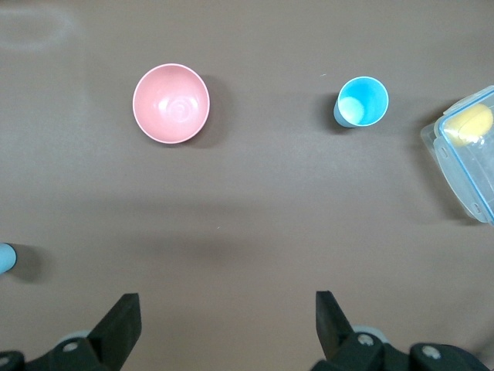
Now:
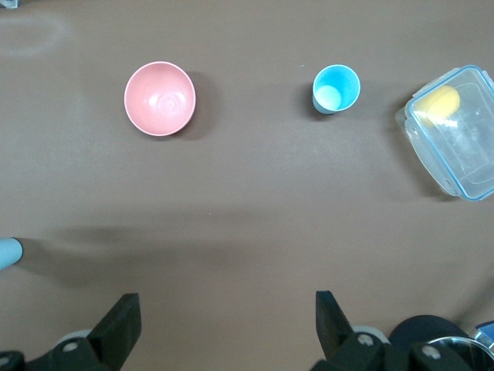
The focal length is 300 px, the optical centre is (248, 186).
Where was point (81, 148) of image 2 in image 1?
[84, 151]
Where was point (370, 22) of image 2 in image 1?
[398, 31]
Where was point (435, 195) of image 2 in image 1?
[460, 218]
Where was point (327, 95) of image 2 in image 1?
[349, 107]
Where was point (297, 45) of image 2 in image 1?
[320, 52]
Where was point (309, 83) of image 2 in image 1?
[331, 94]
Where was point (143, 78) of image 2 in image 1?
[153, 80]
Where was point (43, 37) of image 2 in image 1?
[48, 31]
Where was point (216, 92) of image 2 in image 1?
[231, 98]
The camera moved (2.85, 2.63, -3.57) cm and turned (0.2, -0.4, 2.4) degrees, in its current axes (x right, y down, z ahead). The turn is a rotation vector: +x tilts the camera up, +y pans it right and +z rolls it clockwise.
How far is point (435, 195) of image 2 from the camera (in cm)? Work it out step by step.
Match in image 1: (460, 218)
Lens distortion: small
Corrected for the turn = (460, 218) rotated by (-0.2, 0.4, -2.4) degrees = (464, 210)
Shift in x = 464 - 435 = 29 px
Pixels from centre = 464 - 248 = 216 px
Depth = (focal length * move right - pixels from centre * move ahead) / shift = (300 * 2.85 - 216 * (-3.57)) / 29 = (855 - (-771.12)) / 29 = 1626.12 / 29 = 56.1 cm
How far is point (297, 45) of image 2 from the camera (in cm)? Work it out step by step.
Match in image 1: (320, 52)
Lens distortion: small
Corrected for the turn = (320, 52) rotated by (-0.2, 0.4, -2.4) degrees = (316, 50)
Shift in x = 316 - 297 = 19 px
Pixels from centre = 316 - 248 = 68 px
Depth = (focal length * move right - pixels from centre * move ahead) / shift = (300 * 2.85 - 68 * (-3.57)) / 19 = (855 - (-242.76)) / 19 = 1097.76 / 19 = 57.8 cm
